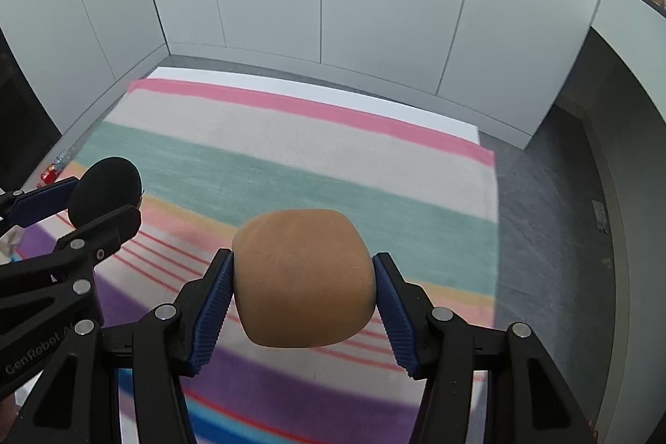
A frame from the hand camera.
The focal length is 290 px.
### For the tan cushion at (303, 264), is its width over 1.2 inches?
Yes

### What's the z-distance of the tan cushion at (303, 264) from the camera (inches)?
Approx. 4.0 inches

